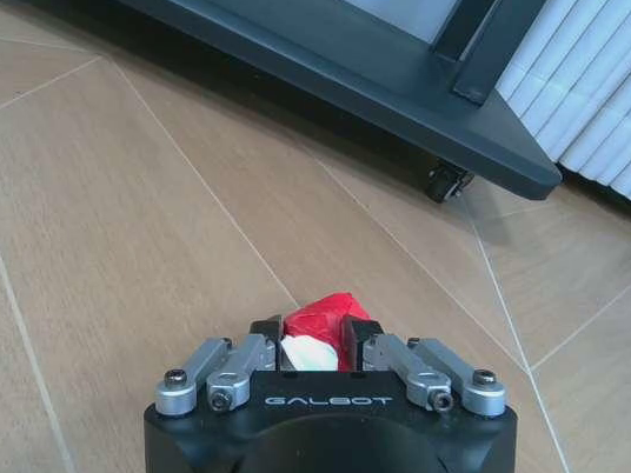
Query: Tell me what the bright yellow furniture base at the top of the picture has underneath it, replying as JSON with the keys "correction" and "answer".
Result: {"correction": "The furniture base is dark grey or black, not bright yellow.", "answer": "a black caster wheel"}
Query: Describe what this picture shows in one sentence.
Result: A robot gripper holds a crumpled red-and-white item above a tan floor with pale lines, near a dark piece of furniture on casters.
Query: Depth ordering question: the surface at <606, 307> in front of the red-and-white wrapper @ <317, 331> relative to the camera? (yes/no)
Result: No.
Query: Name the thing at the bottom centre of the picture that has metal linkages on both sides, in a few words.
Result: A black robot gripper
